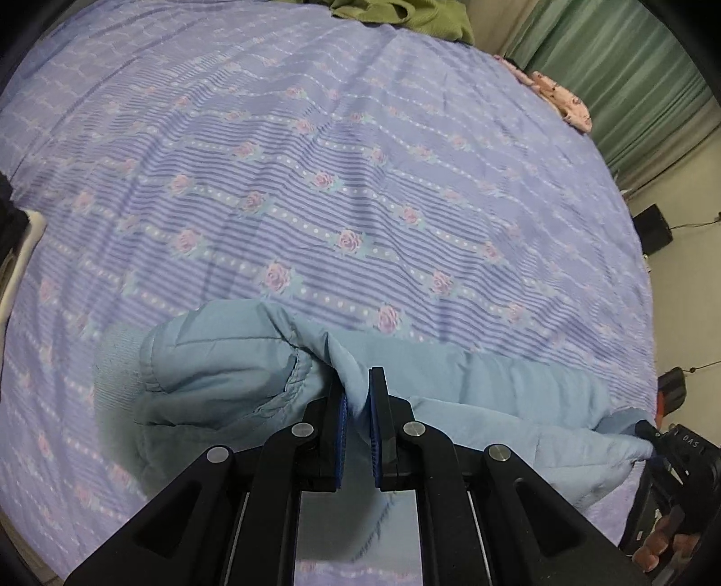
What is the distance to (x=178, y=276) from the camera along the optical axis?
0.598 feet

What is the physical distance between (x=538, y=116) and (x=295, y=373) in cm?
80.1

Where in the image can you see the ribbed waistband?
(115, 365)

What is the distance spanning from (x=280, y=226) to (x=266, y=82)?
23.4 centimetres

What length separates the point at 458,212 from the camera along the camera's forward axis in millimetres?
255

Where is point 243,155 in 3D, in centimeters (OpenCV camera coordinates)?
(-10.7, -14.1, 21.8)

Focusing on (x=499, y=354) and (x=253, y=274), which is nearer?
(x=253, y=274)

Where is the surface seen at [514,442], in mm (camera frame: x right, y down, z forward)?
(113, 98, 158)

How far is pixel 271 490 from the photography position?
0.052 meters

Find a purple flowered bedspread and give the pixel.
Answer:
(338, 180)

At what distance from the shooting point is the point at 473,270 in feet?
0.782

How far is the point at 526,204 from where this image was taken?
0.971 ft

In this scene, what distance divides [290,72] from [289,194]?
23.1 centimetres

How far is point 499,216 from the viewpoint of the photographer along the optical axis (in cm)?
27.1

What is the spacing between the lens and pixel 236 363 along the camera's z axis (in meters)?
0.123

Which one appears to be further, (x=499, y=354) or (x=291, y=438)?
(x=499, y=354)

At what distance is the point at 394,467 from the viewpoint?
0.218 ft

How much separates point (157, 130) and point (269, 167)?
16.7 cm

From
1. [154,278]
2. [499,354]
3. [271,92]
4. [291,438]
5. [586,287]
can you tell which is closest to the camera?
[291,438]
